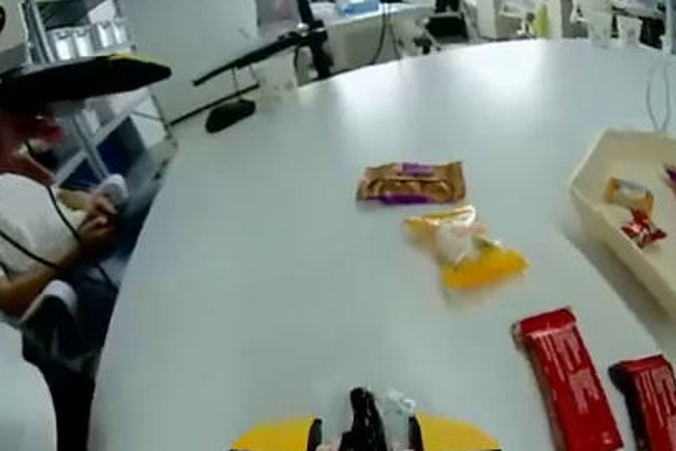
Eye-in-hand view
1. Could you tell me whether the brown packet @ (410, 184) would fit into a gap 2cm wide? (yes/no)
No
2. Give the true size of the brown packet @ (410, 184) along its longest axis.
About 8.4cm.
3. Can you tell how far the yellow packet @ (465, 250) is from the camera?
About 19.9cm.
